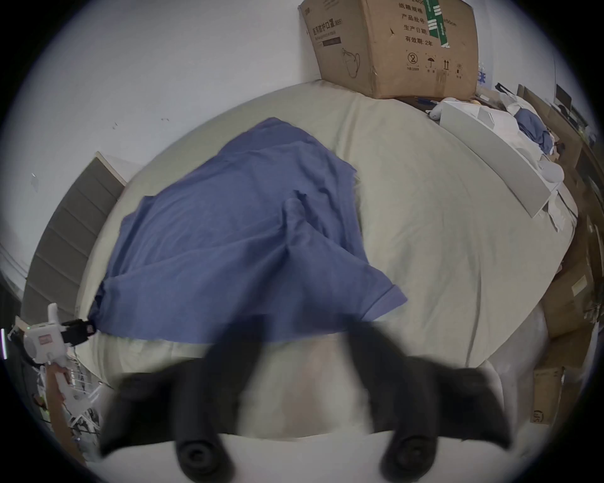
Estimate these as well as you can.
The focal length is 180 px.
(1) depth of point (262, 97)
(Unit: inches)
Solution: 28.0 in or so.
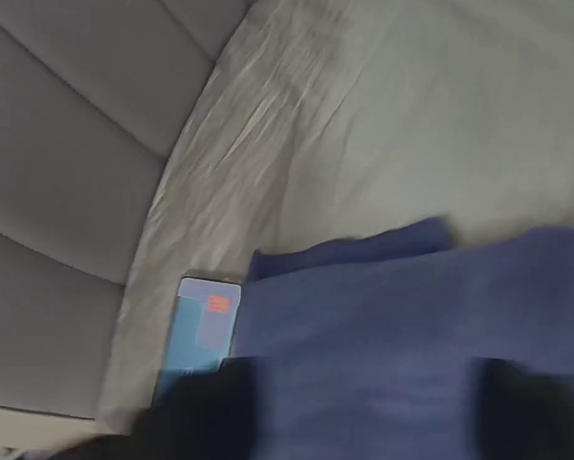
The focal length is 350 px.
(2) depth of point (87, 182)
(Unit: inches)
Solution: 14.1 in or so.
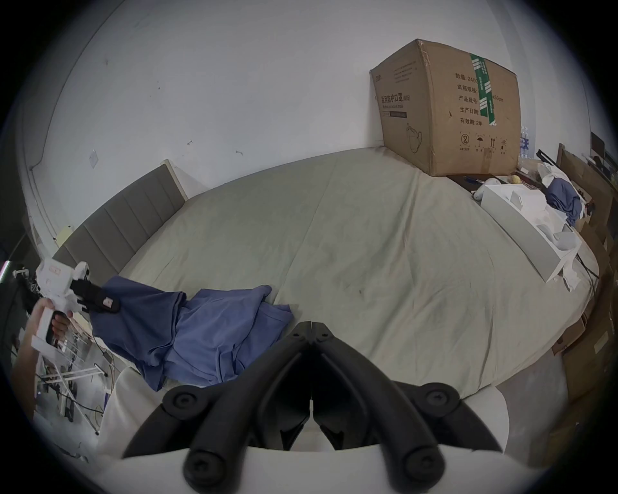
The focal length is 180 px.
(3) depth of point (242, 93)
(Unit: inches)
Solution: 31.6 in or so.
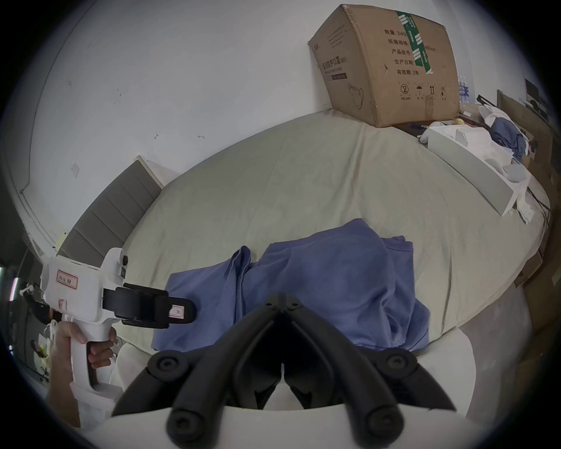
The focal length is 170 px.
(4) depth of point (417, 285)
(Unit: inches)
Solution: 6.0 in or so.
